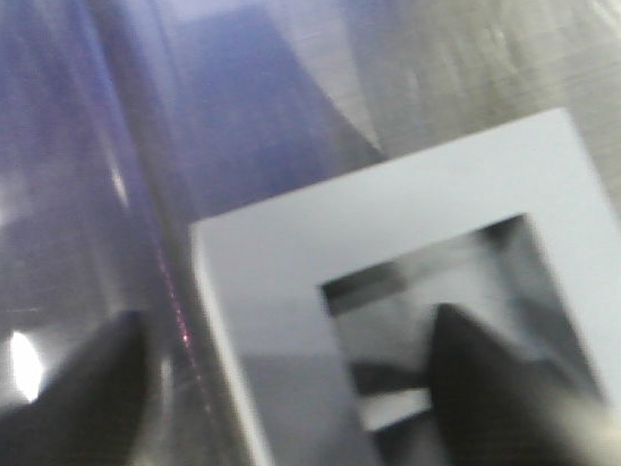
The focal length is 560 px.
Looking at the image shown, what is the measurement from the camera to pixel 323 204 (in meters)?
0.131

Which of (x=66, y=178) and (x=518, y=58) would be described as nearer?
(x=66, y=178)

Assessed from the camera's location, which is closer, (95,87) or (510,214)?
(510,214)

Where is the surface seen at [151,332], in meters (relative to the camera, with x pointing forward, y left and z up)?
(0.176, 0.050, -0.031)

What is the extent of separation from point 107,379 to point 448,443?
6.2 centimetres

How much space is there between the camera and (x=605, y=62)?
23.7cm

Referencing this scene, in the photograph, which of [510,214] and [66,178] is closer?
[510,214]

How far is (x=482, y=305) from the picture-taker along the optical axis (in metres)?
0.146

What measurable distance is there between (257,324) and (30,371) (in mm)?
90

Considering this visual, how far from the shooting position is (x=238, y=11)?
0.208m

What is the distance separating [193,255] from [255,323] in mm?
70

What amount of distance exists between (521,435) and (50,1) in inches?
7.93

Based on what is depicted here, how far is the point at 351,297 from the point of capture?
140mm

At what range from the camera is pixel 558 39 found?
23.4 centimetres

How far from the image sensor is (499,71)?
22.5cm

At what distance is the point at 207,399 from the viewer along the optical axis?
0.562 feet

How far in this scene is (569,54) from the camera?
0.768 feet

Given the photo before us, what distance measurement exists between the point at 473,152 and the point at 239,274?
0.064m

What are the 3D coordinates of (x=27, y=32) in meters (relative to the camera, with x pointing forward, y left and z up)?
(0.193, 0.100, 0.071)

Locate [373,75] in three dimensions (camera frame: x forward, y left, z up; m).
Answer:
(0.213, -0.024, 0.060)

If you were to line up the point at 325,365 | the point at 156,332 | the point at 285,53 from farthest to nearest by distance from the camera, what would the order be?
the point at 285,53 → the point at 156,332 → the point at 325,365

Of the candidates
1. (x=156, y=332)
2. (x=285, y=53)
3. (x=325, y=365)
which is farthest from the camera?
(x=285, y=53)
